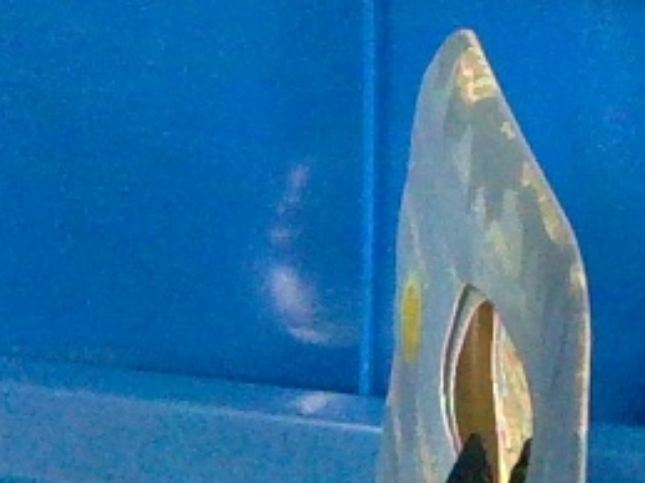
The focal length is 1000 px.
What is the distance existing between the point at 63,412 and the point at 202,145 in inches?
3.88

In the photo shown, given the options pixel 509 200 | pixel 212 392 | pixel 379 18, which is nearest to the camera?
pixel 509 200

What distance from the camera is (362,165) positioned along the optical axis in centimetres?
26.1

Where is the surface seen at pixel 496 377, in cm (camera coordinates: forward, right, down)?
(10.3, 1.8, 1.4)

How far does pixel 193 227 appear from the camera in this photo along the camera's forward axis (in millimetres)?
287

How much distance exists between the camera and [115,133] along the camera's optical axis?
27.6cm

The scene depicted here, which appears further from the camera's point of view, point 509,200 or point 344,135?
point 344,135

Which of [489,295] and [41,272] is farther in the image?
[41,272]

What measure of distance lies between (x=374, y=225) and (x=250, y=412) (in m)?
0.070

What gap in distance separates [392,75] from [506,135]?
143 millimetres

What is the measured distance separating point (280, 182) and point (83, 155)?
0.056 metres

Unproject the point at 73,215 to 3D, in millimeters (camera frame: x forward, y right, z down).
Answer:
(294, -70, -7)

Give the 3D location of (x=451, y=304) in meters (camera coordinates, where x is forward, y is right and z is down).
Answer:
(0.134, 0.017, 0.009)

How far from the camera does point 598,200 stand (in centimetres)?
25.3

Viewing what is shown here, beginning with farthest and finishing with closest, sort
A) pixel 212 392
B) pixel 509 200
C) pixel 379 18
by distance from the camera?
pixel 212 392 > pixel 379 18 > pixel 509 200

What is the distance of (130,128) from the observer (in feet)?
0.899

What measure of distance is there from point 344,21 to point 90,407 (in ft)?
0.472

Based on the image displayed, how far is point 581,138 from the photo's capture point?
245mm

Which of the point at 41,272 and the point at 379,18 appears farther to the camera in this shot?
the point at 41,272

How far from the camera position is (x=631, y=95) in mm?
237

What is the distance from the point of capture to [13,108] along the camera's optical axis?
279 mm

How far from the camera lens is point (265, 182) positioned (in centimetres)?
27.2

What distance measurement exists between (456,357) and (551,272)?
0.145 ft
